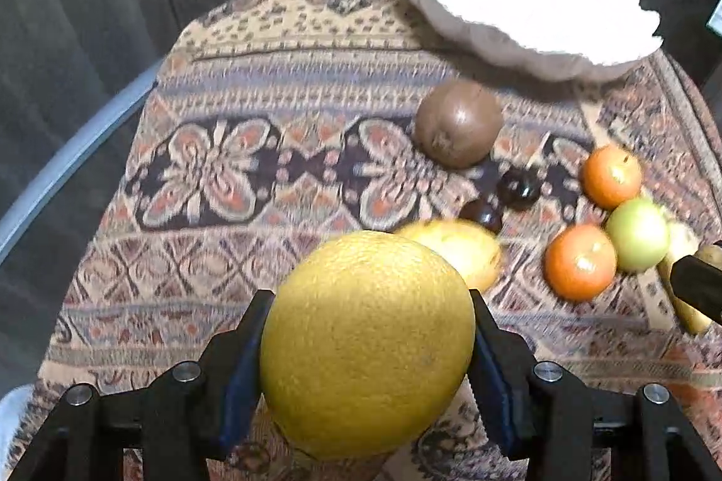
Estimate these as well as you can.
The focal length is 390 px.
Judging by the image, how wide do you think the small brown fruit near column 459, row 119 is? Reply in plain English. -> That'd be about 5 centimeters.
From where the camera stands, is the white bowl or the small brown fruit near column 459, row 119 closer? Reply in plain English. -> The small brown fruit, I think.
Give an estimate of the distance between the round yellow fruit near column 369, row 335 and the patterned cloth near column 270, row 144. Reply in plain English. -> It's about 22 centimeters.
Find the distance between the white bowl near column 547, row 11 and the small brown fruit near column 459, row 119. Reply in plain English. -> ~26 centimeters
